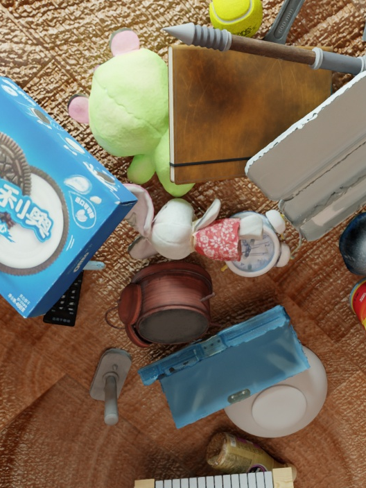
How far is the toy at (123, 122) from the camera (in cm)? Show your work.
Edge pixels: (93, 74), (193, 184)
Actual size ~ 18.9 cm
Size in the image = sqrt((193 - 93)**2 + (184 - 74)**2) = 149 px
Focal length ~ 640 px
Depth = focal length * actual size / size in the image = 640 * 18.9 / 149 = 81.2 cm
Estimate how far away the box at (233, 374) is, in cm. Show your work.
Edge pixels: (143, 383), (289, 318)
Actual size ~ 23.7 cm
Size in the image = sqrt((289 - 143)**2 + (383 - 318)**2) = 160 px
Depth = focal length * actual size / size in the image = 640 * 23.7 / 160 = 94.8 cm
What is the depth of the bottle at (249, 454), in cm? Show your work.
Edge pixels: (207, 446), (296, 476)
Actual size ~ 15.7 cm
Size in the image = sqrt((296 - 207)**2 + (476 - 446)**2) = 94 px
Depth = focal length * actual size / size in the image = 640 * 15.7 / 94 = 106.9 cm
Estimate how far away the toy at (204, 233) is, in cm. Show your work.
Edge pixels: (125, 220), (262, 222)
Actual size ~ 18.2 cm
Size in the image = sqrt((262 - 125)**2 + (222 - 220)**2) = 137 px
Depth = focal length * actual size / size in the image = 640 * 18.2 / 137 = 85.0 cm
